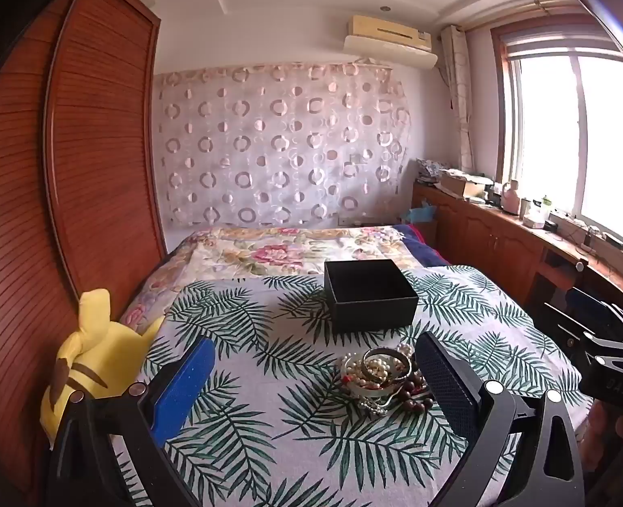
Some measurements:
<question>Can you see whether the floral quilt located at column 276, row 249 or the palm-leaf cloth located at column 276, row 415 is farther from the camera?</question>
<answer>the floral quilt</answer>
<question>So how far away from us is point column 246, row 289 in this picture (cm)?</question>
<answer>46.3 centimetres</answer>
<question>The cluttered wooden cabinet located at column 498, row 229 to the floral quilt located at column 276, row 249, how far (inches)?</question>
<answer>54.5 inches</answer>
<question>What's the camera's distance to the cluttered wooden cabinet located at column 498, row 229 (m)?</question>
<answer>1.245 metres</answer>
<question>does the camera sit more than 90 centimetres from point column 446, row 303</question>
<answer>no</answer>
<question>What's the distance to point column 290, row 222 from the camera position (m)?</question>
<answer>2.266 metres</answer>
